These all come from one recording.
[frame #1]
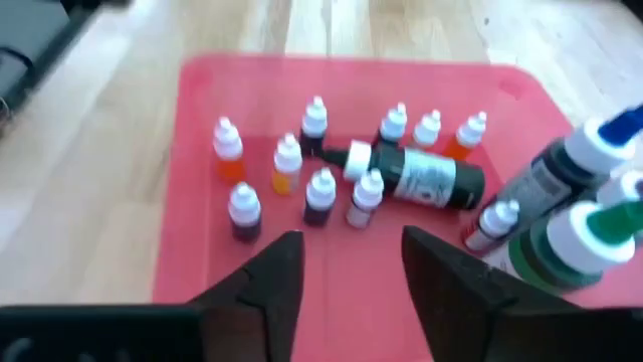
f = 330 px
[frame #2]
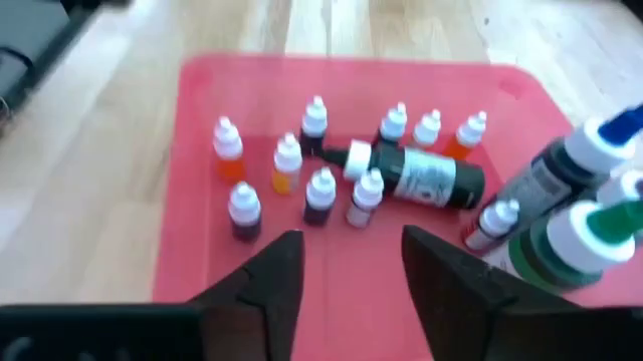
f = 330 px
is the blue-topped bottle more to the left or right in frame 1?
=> right
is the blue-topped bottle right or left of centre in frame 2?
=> right
